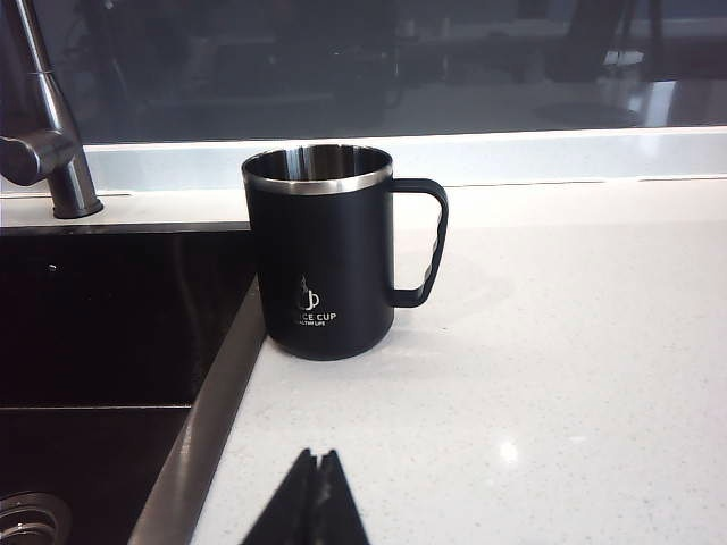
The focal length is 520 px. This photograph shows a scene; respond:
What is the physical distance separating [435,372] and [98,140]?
0.501m

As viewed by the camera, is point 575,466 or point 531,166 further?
point 531,166

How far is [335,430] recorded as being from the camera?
0.250 m

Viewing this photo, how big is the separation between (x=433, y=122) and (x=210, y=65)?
0.816 feet

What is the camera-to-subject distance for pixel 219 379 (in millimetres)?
285

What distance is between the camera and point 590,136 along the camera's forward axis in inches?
22.50

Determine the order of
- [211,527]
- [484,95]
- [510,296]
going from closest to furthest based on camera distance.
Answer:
[211,527], [510,296], [484,95]

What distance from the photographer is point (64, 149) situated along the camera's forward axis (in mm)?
511

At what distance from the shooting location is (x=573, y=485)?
8.59 inches

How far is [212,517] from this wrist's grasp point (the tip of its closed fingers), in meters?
0.139

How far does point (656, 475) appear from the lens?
0.222m

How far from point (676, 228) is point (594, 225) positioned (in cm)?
7.0

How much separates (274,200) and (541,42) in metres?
0.422

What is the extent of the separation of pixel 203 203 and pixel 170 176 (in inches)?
2.69

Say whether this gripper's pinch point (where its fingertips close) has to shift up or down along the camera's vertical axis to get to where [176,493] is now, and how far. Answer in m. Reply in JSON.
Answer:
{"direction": "down", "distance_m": 0.055}

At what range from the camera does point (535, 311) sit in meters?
0.347

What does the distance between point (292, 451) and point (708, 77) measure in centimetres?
59.8

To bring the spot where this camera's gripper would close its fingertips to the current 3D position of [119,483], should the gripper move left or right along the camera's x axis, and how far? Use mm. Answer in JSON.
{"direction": "left", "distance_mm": 99}

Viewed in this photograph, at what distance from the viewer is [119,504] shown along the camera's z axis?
214 millimetres

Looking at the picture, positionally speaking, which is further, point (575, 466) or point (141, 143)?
point (141, 143)

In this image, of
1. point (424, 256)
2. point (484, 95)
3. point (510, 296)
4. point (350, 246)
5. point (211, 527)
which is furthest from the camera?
point (484, 95)

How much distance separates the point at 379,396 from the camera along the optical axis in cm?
27.2

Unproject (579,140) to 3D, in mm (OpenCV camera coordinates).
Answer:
(232, -144, 573)

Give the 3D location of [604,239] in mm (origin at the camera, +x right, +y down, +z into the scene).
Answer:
(206, -28, 456)

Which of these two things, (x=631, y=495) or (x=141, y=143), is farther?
(x=141, y=143)

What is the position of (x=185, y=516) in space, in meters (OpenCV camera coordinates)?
(-0.073, 0.097, 0.205)

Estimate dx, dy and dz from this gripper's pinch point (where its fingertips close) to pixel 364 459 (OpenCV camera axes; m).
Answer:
(0.006, 0.048, 0.138)
